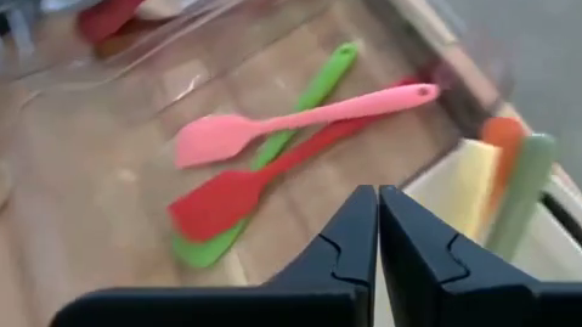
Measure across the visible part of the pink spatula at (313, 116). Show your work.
Actual size: about 21.2 cm
Edges: (175, 146), (439, 89)
Size in the image = sqrt((439 - 175)^2 + (146 - 89)^2) = 270 px
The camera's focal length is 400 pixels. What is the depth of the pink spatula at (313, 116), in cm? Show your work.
Distance from the camera = focal length * actual size / size in the image = 400 * 21.2 / 270 = 31.4 cm
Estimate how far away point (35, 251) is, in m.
0.31
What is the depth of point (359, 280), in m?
0.06
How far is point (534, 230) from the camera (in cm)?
22.8
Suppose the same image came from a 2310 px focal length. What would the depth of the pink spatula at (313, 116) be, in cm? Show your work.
Distance from the camera = focal length * actual size / size in the image = 2310 * 21.2 / 270 = 181.4 cm
